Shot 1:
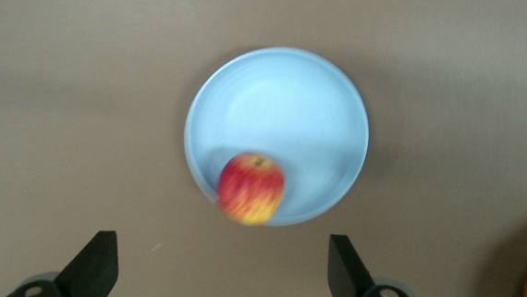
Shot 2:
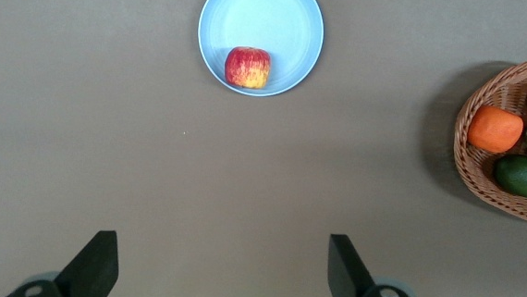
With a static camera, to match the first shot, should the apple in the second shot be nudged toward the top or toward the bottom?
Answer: Toward the bottom
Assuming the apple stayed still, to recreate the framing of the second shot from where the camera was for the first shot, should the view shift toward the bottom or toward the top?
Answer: Toward the bottom
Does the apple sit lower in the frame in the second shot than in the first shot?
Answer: No
